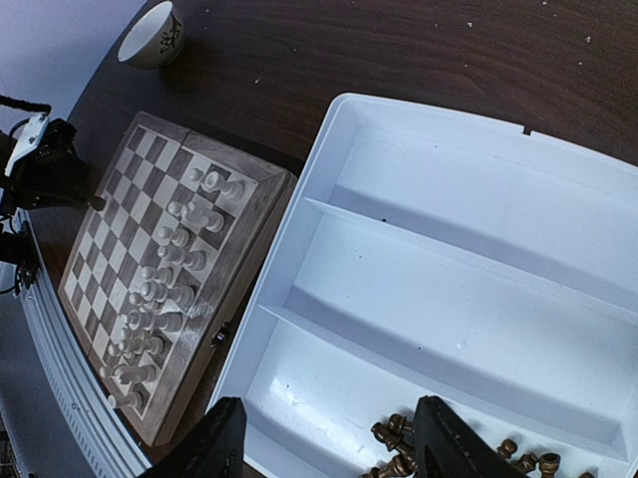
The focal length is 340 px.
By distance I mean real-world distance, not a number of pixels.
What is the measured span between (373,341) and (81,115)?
72.8cm

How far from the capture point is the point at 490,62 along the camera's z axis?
23.3 centimetres

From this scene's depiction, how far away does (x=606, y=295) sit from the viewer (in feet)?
0.53

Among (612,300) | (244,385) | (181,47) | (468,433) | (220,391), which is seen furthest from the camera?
(181,47)

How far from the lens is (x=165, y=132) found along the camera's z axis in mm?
338

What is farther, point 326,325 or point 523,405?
point 326,325

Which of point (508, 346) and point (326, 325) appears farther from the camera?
point (326, 325)

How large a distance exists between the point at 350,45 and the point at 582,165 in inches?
9.32

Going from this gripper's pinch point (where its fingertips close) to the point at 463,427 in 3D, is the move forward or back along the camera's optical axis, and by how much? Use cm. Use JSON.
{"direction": "back", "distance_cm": 2.2}

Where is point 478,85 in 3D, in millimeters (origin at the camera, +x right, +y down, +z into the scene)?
(124, -121, 233)

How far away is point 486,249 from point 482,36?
193 mm

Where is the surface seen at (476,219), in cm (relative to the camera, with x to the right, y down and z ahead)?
(10.1, -1.1, 20.9)

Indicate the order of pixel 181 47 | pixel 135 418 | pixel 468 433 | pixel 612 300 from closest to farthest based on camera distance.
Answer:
pixel 468 433 → pixel 612 300 → pixel 135 418 → pixel 181 47

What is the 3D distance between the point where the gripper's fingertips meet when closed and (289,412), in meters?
0.16

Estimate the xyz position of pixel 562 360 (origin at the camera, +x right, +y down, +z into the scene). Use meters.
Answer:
(0.148, 0.077, 0.164)

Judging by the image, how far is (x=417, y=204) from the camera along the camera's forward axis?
0.749 ft

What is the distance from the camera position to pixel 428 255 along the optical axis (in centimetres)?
21.7

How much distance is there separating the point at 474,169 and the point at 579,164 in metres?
0.07

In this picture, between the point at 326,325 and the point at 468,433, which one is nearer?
the point at 468,433

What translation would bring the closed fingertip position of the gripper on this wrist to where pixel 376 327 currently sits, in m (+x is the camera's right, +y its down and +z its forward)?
(0.033, 0.006, 0.127)

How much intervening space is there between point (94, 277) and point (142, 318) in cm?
18.0

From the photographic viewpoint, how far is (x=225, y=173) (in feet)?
0.92

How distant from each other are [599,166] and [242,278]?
264mm

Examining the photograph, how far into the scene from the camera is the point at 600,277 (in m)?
0.17

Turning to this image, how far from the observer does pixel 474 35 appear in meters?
0.24

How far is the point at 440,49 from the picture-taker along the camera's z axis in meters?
0.26

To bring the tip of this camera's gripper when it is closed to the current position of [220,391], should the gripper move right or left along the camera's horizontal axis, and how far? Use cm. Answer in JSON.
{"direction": "left", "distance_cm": 7.5}
